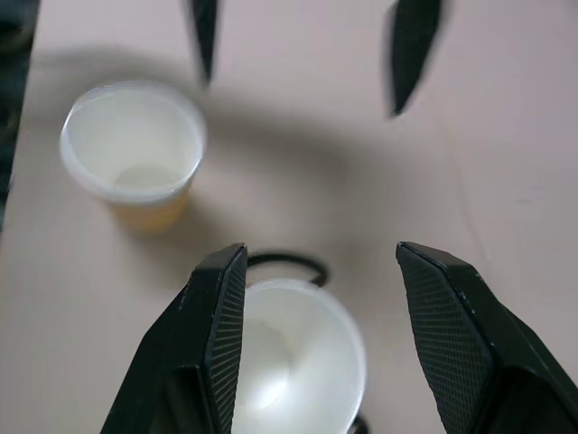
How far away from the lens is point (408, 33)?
14.2 cm

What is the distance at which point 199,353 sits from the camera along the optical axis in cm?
6.0

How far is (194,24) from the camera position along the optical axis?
0.133 meters

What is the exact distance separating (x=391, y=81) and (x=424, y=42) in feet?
0.061

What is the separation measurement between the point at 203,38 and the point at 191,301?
0.350 feet

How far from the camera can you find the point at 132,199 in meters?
0.192

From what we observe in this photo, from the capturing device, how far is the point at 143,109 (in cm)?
22.6

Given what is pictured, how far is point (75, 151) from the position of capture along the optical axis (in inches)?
8.03

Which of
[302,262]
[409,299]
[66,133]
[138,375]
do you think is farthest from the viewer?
[302,262]

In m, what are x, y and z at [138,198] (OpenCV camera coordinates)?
(-0.080, -0.010, 0.193)

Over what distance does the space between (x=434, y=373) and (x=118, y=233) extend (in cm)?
24.2

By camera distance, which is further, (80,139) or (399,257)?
(80,139)

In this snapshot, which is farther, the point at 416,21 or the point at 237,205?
the point at 237,205

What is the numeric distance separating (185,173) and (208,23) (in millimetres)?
111

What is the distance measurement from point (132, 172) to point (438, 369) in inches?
10.15

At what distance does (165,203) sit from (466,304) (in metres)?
0.181

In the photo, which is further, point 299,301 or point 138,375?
point 299,301

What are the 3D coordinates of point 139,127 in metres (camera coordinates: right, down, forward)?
(-0.097, -0.059, 0.236)

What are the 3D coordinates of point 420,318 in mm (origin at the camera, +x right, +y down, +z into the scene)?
(34, 25, 89)

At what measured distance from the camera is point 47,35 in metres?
0.307

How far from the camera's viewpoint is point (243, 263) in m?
0.096

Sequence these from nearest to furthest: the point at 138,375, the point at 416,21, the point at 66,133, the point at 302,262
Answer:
the point at 138,375, the point at 416,21, the point at 66,133, the point at 302,262

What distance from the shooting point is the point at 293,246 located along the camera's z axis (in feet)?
0.973
